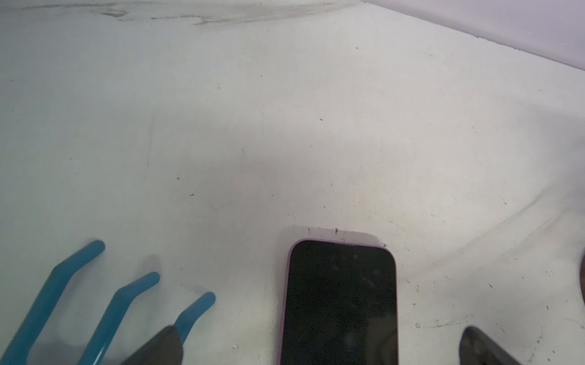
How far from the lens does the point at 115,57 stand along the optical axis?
0.211 meters

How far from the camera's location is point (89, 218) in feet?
0.567

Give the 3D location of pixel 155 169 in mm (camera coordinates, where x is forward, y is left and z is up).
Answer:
(187, 85, 8)

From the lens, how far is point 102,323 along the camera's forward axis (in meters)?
0.137

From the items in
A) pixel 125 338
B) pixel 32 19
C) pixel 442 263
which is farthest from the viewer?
pixel 32 19

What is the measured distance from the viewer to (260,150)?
20.1 cm

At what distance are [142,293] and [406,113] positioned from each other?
0.737ft

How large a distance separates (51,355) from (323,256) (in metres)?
0.143

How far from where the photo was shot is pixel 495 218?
207 millimetres

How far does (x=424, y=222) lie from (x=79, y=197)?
0.735 ft

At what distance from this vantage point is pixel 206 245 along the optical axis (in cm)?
17.5

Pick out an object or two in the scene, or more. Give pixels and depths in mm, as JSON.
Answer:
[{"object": "purple-edged phone", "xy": [341, 352], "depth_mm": 156}]

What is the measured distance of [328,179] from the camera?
201mm

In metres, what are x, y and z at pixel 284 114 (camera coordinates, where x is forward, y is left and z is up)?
(0.214, 0.005, 0.048)

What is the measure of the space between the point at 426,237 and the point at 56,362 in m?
0.223

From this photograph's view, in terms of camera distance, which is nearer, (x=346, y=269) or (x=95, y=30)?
(x=346, y=269)

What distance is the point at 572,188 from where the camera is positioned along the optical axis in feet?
0.751

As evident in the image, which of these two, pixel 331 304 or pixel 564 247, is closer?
pixel 331 304
